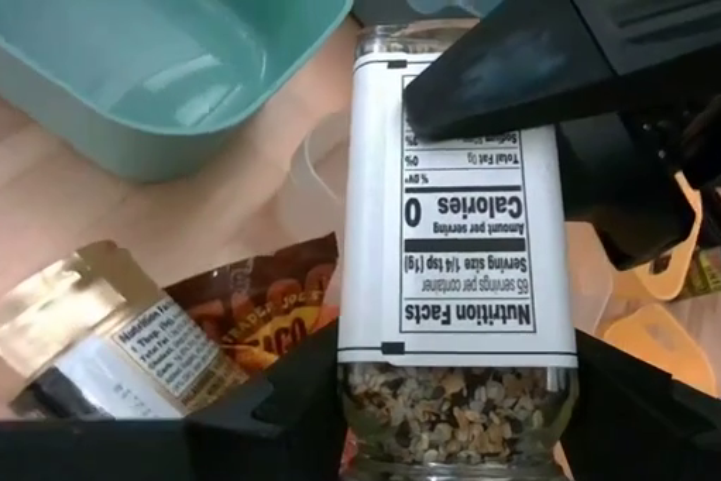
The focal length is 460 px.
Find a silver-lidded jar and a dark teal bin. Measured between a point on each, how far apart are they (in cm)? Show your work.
Silver-lidded jar: pixel (456, 357), depth ~ 7.5 cm
Dark teal bin: pixel (140, 75), depth ~ 22.7 cm
Gap across the image ~ 17.5 cm
Depth gap = 22.7 - 7.5 = 15.2 cm
Distance = sqrt(gap across the image**2 + depth gap**2) = sqrt(17.5**2 + 15.2**2) = 23.2 cm
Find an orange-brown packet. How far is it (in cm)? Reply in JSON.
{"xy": [253, 301], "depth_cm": 20.1}
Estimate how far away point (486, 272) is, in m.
0.078
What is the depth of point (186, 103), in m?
0.236
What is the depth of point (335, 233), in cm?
21.1
